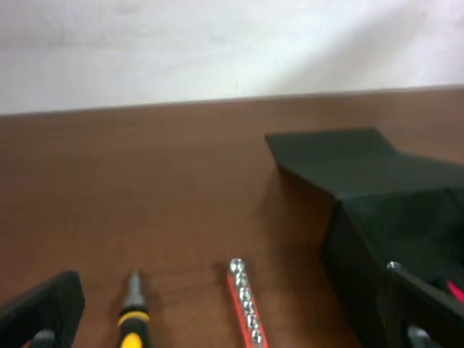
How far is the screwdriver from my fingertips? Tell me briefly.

Around 0.208 meters, I'd say.

